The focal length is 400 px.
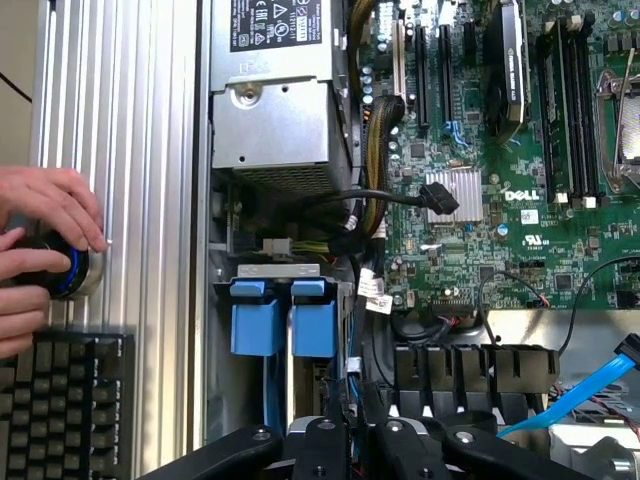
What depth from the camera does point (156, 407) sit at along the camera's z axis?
0.38 meters

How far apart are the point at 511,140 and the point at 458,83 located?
0.07 meters

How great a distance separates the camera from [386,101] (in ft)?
0.88

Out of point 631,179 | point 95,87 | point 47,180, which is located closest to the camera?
point 631,179

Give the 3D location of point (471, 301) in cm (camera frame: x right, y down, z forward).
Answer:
(12.5, 4.7, 32.2)

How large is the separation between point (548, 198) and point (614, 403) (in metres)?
0.16

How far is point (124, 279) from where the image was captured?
397mm

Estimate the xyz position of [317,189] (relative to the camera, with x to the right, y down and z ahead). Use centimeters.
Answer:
(-0.1, -3.6, 25.4)

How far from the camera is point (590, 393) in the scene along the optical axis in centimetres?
19.8

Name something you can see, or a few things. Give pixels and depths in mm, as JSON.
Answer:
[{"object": "keyboard", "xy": [65, 401], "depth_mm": 352}]

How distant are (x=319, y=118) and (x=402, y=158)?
158 millimetres

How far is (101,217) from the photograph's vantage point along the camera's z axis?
1.327 ft

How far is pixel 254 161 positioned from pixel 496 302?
0.756 feet

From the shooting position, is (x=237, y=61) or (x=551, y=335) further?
(x=551, y=335)

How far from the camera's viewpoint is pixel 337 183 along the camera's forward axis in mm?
246

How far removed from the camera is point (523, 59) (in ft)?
0.87

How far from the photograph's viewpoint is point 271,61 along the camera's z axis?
0.684 ft

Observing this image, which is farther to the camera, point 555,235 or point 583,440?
point 555,235
